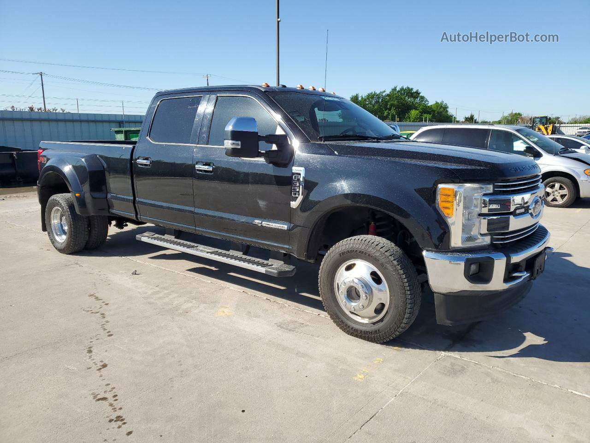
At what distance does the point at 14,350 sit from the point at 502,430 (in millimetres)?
3452

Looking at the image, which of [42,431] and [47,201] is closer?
[42,431]

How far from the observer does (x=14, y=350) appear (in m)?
3.56

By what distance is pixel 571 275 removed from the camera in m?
5.25

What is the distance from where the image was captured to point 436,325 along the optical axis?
404 centimetres

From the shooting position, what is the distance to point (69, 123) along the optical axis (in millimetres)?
28750

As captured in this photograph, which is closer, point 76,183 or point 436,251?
point 436,251

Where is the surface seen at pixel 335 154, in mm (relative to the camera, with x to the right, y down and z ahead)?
(329, -537, 3746)

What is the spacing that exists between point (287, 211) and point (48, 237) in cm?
483

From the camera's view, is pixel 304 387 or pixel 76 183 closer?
pixel 304 387

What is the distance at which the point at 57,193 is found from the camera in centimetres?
687

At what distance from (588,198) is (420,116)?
6485cm

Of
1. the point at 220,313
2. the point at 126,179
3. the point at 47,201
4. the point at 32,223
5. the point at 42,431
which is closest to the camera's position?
the point at 42,431

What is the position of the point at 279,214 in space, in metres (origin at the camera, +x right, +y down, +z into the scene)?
(-0.14, -0.06, 4.09)

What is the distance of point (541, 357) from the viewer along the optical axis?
342 cm

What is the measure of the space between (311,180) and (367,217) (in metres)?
0.59

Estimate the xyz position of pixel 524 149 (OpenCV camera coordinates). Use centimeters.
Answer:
(514, -161, 1042)

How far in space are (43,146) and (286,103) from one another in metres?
4.31

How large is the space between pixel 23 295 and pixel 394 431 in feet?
13.1

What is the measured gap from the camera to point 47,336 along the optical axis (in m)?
3.80

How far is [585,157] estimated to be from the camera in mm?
10180

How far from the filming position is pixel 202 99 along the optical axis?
488 centimetres

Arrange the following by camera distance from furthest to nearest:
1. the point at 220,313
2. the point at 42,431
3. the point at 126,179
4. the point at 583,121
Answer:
1. the point at 583,121
2. the point at 126,179
3. the point at 220,313
4. the point at 42,431
